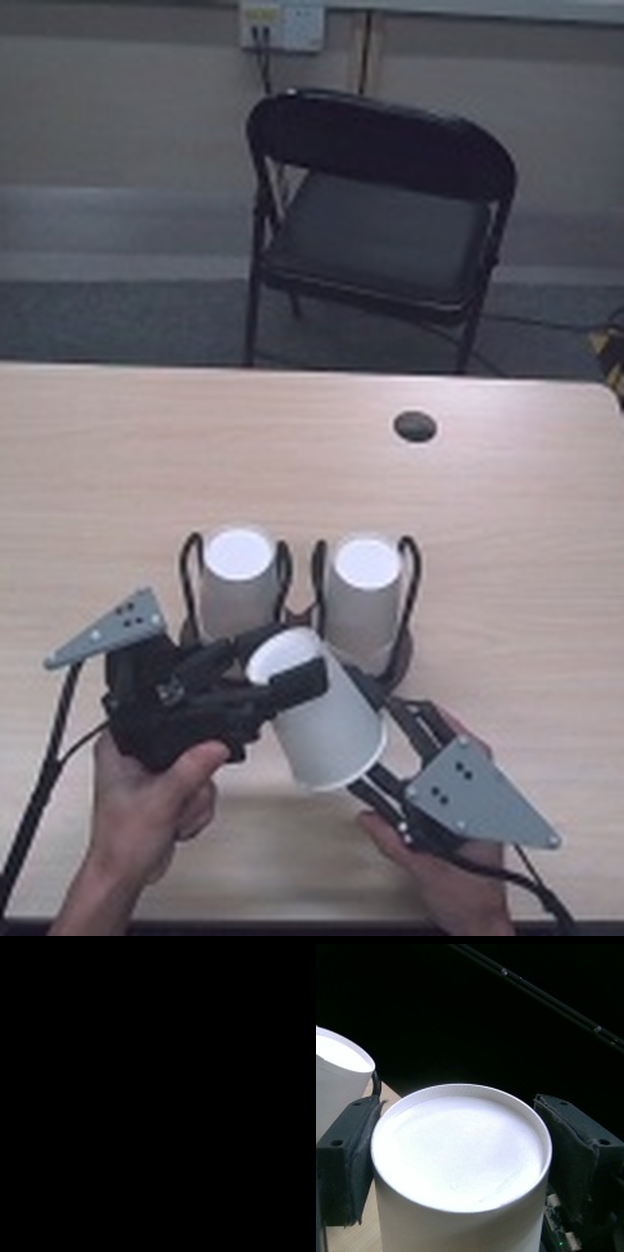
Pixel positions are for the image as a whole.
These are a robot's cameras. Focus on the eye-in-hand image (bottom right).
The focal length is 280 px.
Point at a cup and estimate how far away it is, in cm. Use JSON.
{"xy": [462, 1162], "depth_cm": 8.3}
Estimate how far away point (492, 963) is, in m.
0.973
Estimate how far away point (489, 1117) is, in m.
0.094
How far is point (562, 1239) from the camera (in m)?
0.172
